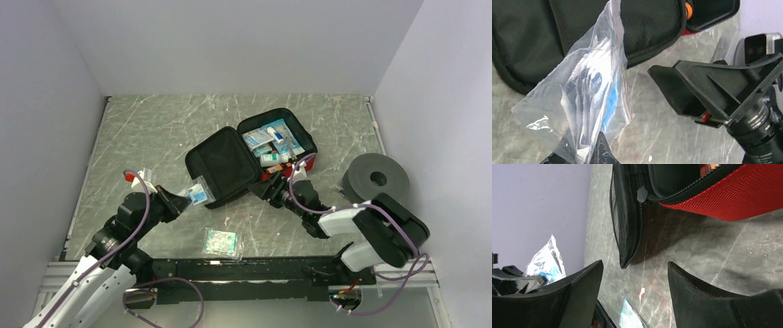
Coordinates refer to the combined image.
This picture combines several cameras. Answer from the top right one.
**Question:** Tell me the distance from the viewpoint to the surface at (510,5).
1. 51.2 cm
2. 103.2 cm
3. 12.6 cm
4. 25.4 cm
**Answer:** 4

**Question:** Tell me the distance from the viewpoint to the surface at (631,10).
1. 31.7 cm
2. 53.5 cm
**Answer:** 1

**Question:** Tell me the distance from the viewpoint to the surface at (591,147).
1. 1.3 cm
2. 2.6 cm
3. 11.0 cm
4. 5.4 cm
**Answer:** 3

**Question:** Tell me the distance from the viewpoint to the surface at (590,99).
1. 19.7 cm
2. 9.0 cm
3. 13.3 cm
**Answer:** 3

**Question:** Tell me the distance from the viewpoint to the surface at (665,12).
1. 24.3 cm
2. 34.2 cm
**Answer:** 2

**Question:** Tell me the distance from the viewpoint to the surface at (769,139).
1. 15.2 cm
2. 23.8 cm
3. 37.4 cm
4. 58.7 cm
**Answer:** 3

